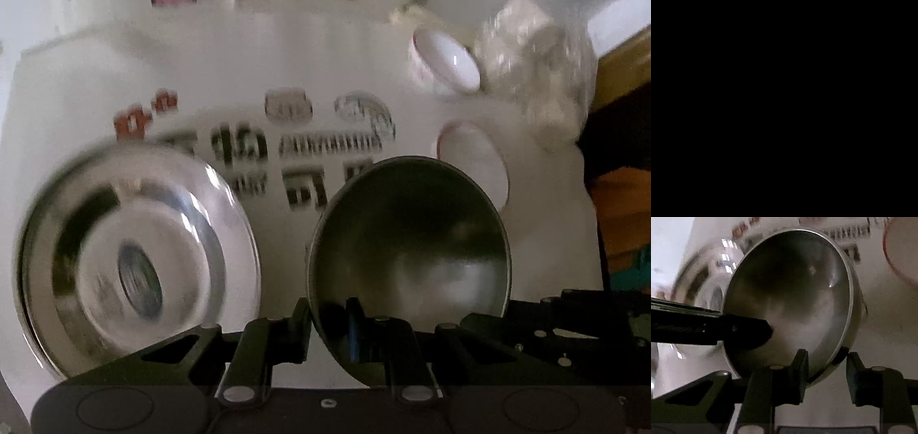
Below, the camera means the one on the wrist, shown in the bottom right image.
Query: How far into the scene is the spot at pixel (x=866, y=350), counting from the camera, in centimetres? Leave out the unit.
Result: 22.7
Query: Give me the direct distance from the spot at pixel (x=875, y=293) to the spot at pixel (x=711, y=280). Measure in centimetres. Leave out the unit.
Result: 23.7
Query: Guess how far the spot at pixel (x=853, y=220) is from the lens. Measure in centimetres. Leave out the unit.
Result: 26.7
Query: The spot at pixel (x=711, y=280) closer than the spot at pixel (x=751, y=308)?
Result: nope
Query: Estimate the real-world distance between the spot at pixel (x=694, y=240) and the spot at pixel (x=823, y=309). Measure in centimetres. Leave out the unit.
Result: 36.4
Query: How much distance lies between the spot at pixel (x=866, y=350) and the spot at pixel (x=751, y=308), point to point, in centimetres? Leave out the unit.
Result: 11.1
Query: What is the distance between the camera and the spot at pixel (x=875, y=293), in centimetres? Leave out the unit.
Result: 23.5
